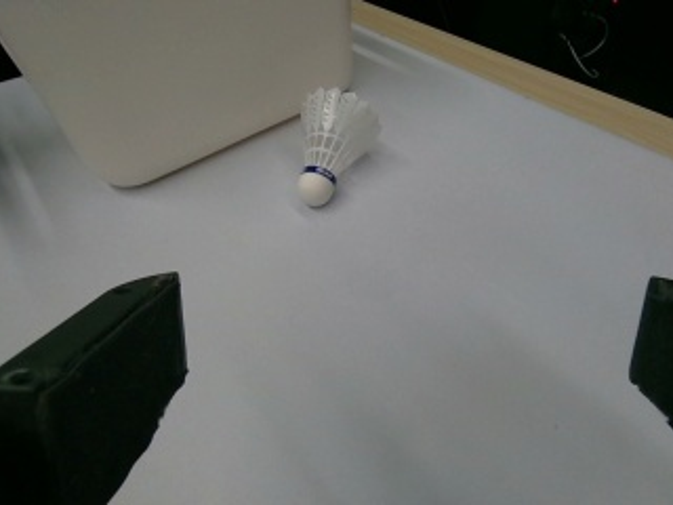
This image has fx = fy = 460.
Compared with the spot at pixel (270, 348), is the spot at pixel (598, 148) closer to the camera? True or false? False
Depth of the spot at pixel (125, 365) from the viewer? Roughly is fine. 65 mm
Depth of the spot at pixel (560, 413) from the viewer? Roughly is fine. 211 mm
How far is the spot at pixel (406, 118) from where the picture was taken? Roughly is fine. 402 mm
Can you tell how far the spot at pixel (154, 331) is from the camera? Roughly is fine. 72 mm
